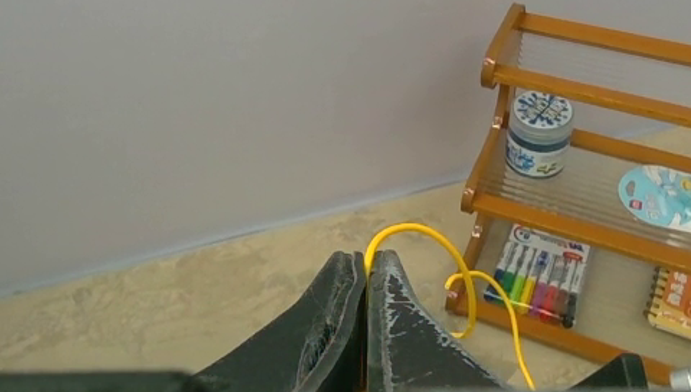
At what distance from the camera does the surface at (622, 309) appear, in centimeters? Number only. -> 68.5
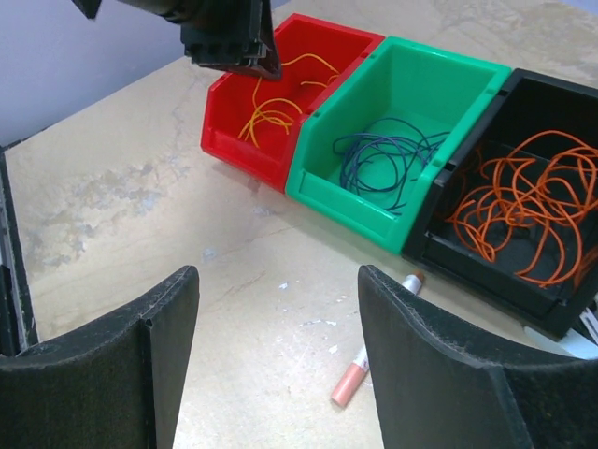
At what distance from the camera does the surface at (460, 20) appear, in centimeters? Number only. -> 52.7
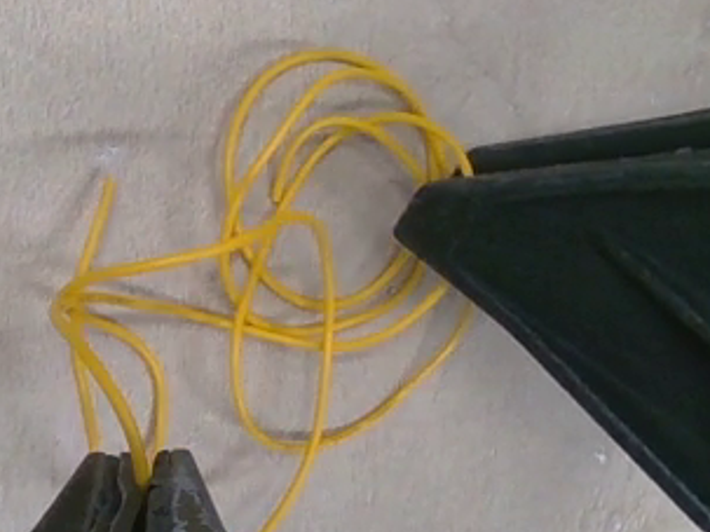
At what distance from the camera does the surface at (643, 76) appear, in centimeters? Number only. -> 26.8
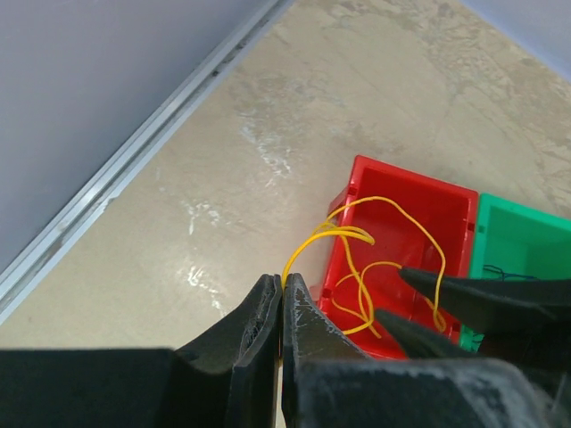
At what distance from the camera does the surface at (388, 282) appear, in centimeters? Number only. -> 39.1
